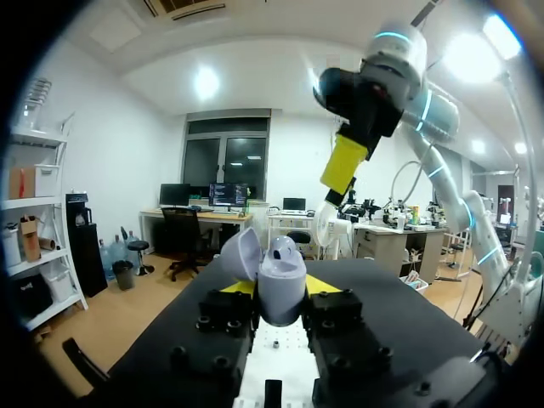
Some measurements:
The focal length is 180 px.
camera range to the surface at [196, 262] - 7 feet
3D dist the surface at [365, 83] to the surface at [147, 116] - 10 feet
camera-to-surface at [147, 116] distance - 6 feet
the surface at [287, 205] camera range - 9 feet
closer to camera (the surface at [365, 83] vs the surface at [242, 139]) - The surface at [365, 83]
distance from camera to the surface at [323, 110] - 9 feet
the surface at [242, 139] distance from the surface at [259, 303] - 11 feet
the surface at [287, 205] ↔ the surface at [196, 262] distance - 5 feet
